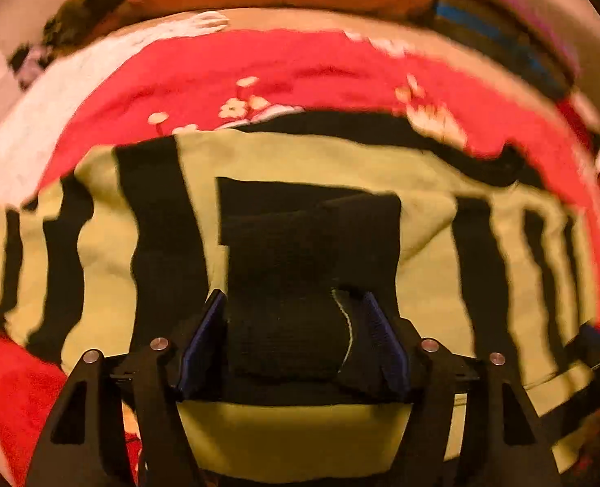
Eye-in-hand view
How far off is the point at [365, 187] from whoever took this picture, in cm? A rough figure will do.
15 cm
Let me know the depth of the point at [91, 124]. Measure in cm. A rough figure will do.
16 cm
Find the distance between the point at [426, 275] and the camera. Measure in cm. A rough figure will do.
12 cm
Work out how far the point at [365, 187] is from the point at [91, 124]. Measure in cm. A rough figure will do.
26 cm
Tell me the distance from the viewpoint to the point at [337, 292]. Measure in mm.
113 mm
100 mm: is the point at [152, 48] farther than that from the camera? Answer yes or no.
Yes
